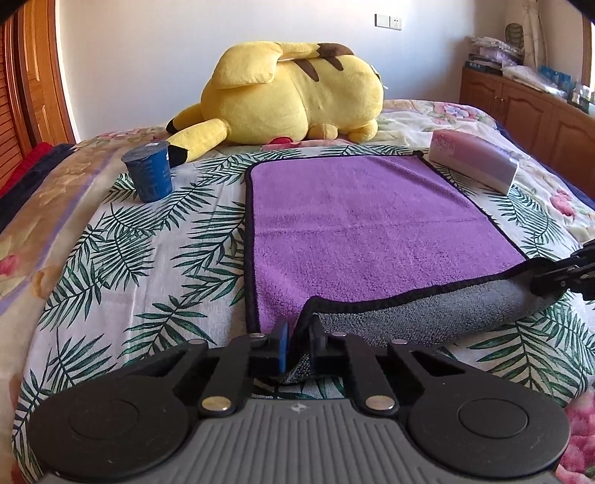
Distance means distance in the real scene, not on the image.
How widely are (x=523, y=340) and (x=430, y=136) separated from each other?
563 mm

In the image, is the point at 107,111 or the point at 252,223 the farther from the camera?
the point at 107,111

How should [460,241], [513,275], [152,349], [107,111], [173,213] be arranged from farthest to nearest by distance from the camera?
[107,111], [173,213], [460,241], [513,275], [152,349]

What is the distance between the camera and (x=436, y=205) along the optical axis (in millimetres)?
286

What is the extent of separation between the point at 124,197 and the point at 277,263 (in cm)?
25.9

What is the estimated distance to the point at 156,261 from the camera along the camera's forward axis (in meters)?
0.226

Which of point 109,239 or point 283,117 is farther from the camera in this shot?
point 283,117

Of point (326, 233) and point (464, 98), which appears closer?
point (326, 233)

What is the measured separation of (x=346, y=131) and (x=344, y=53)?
6.96 inches

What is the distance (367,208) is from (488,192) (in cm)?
22.0

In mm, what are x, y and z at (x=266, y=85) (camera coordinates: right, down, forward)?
(-61, -306, 422)

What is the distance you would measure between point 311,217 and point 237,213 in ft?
0.255

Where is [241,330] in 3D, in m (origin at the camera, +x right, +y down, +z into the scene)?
(-0.038, 0.046, 0.171)

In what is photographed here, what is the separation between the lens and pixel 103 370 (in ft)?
0.468

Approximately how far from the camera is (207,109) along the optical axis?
43.8cm

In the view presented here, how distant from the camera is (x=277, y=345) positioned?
0.099 metres

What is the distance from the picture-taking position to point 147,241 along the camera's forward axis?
248 mm

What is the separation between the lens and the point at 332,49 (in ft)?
1.425

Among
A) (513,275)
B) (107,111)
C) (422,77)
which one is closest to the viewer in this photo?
(513,275)

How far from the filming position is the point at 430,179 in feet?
1.109

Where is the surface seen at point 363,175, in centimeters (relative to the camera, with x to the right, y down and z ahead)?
(8.0, -10.6, 33.8)

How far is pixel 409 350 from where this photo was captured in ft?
0.280

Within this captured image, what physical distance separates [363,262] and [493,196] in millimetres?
268
